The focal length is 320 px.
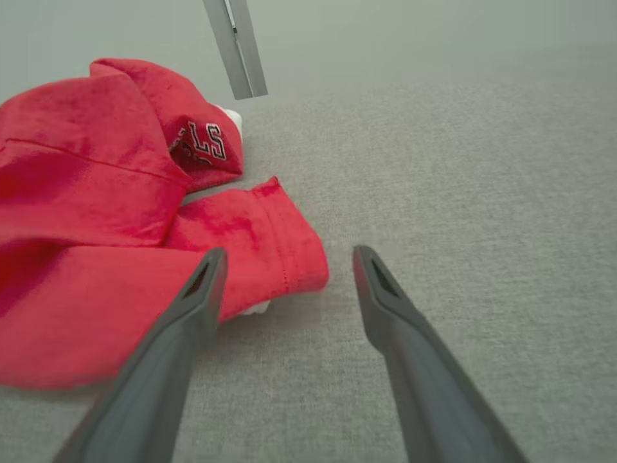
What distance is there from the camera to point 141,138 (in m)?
0.180

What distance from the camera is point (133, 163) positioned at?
6.99 inches

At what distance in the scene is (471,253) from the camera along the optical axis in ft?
0.533

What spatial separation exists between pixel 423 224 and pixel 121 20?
2.297 feet

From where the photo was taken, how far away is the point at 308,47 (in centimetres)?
60.3

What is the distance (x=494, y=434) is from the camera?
55 mm

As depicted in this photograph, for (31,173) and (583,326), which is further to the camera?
(31,173)

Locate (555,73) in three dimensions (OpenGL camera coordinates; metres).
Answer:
(0.213, 0.136, -0.286)

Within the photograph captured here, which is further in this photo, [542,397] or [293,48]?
[293,48]

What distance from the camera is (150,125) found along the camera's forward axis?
0.598ft

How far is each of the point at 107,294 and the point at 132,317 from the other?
0.051ft

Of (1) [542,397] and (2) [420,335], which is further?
(1) [542,397]

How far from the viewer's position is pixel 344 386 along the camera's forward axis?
13.0cm

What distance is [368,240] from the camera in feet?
0.576

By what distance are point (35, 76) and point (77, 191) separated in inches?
29.03

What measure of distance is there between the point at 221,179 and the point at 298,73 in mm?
499

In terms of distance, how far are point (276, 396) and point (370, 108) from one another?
24.3 centimetres

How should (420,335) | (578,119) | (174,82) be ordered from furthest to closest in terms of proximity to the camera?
(578,119) > (174,82) > (420,335)

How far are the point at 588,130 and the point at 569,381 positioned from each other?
17.9 cm

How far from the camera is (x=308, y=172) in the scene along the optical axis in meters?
0.226

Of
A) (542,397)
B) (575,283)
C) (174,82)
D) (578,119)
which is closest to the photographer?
(542,397)

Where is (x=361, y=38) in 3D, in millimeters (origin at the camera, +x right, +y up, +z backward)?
(98, 357, -593)

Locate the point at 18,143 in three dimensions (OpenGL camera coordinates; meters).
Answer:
(-0.165, 0.050, -0.162)
